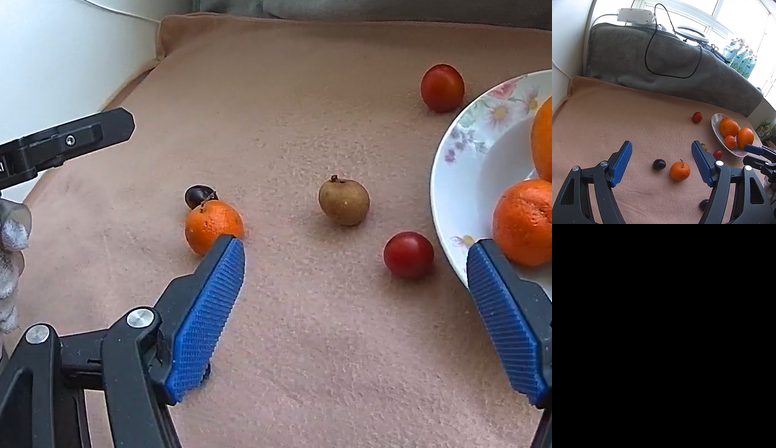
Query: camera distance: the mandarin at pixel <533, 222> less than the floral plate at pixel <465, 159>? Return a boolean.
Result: true
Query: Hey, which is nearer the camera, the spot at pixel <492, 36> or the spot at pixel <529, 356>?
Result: the spot at pixel <529, 356>
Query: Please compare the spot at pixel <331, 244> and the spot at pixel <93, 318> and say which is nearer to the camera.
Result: the spot at pixel <331, 244>
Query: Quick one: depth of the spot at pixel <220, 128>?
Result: around 0.330 meters
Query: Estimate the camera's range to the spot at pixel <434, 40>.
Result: around 0.270 meters
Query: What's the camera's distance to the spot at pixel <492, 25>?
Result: around 0.237 meters
